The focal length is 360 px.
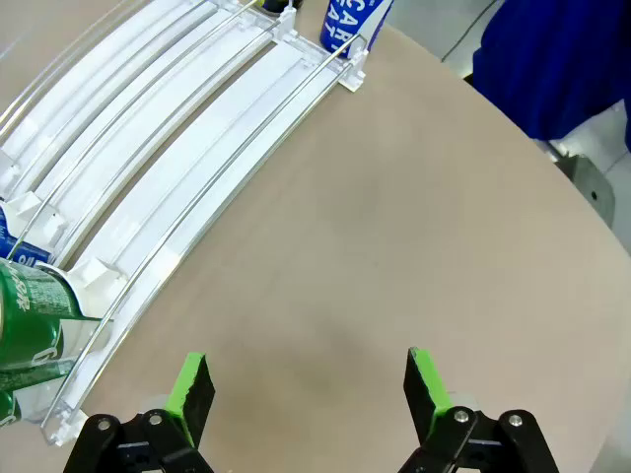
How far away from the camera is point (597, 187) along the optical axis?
3.173 feet

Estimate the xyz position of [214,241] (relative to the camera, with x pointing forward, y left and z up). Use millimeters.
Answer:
(253, 73, 2)

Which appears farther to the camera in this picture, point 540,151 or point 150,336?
point 540,151

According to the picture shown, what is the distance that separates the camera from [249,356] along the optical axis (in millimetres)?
242

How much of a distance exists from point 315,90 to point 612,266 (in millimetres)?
386

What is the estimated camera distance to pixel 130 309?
0.740 ft

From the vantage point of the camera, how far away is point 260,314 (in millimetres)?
249

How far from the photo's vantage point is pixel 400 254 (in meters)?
0.275

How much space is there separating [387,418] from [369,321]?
0.254 feet

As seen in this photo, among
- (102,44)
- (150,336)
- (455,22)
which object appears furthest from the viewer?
(455,22)

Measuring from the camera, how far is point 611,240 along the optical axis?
0.328m

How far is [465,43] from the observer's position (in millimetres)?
1519

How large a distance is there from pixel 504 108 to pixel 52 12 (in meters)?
0.779

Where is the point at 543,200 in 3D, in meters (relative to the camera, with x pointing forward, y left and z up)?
(0.314, -0.232, 0.045)

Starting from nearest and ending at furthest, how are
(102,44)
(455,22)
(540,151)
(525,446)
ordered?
(525,446) → (102,44) → (540,151) → (455,22)

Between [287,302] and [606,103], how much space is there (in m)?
0.660

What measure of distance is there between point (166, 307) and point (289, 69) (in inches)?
8.57

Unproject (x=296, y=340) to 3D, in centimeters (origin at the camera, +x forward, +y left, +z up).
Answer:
(25.0, 1.4, -6.8)

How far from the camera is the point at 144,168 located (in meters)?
0.248

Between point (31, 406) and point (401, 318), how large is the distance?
0.262 meters

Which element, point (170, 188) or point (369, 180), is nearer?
point (170, 188)

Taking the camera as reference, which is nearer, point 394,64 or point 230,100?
point 230,100

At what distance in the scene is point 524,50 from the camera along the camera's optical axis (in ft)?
1.645
